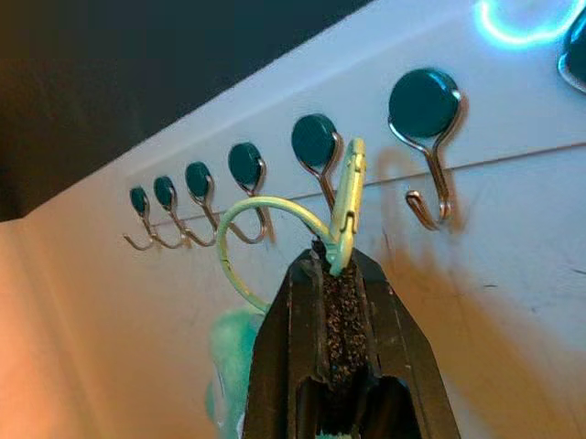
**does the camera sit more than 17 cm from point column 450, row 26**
no

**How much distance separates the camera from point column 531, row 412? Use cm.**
Looking through the camera, point column 531, row 412 is about 10.6 cm away.

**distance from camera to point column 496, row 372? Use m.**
Point column 496, row 372 appears at a camera distance of 0.111 m.

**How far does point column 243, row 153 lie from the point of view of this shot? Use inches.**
The camera sees point column 243, row 153 at a depth of 6.2 in.

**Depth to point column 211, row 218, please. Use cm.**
The camera is separated from point column 211, row 218 by 19.9 cm.

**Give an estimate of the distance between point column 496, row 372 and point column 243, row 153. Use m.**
distance from point column 496, row 372 to point column 243, row 153 is roughly 0.121 m

